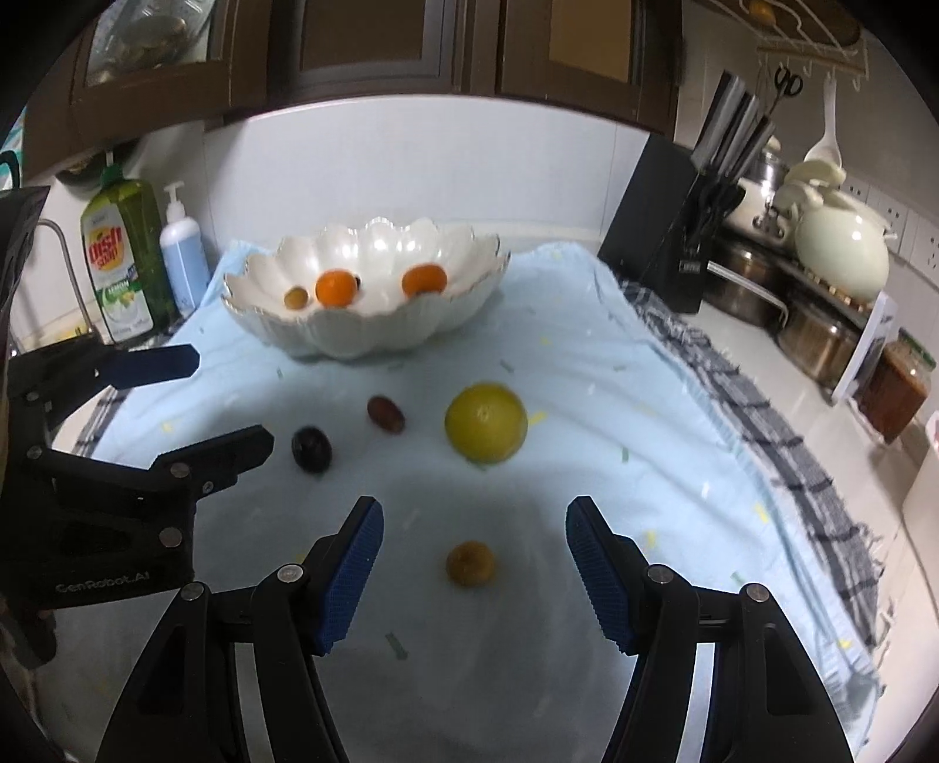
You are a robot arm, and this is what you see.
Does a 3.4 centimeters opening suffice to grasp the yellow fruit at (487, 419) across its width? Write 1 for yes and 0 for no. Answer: 0
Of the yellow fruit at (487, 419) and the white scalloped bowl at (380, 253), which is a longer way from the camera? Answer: The white scalloped bowl, it's more distant.
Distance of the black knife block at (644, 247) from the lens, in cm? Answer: That's 41.2 centimeters.
